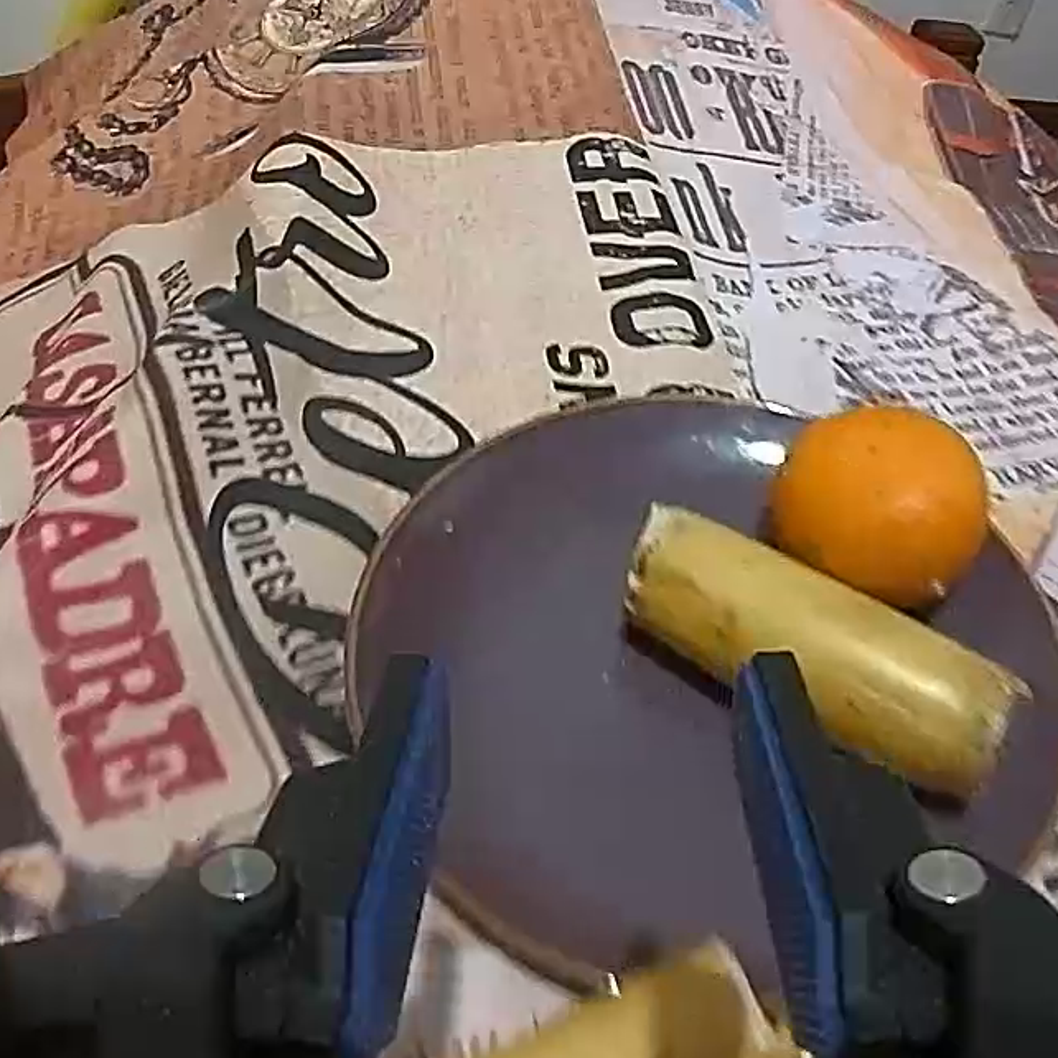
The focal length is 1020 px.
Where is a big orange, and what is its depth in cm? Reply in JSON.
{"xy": [874, 498], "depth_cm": 26.2}
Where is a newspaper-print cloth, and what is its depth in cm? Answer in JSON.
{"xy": [351, 208], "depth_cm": 39.2}
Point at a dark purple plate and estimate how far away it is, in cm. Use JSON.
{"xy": [590, 841], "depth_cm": 22.6}
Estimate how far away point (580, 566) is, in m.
0.287
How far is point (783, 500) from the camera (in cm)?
27.6
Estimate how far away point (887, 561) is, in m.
0.259
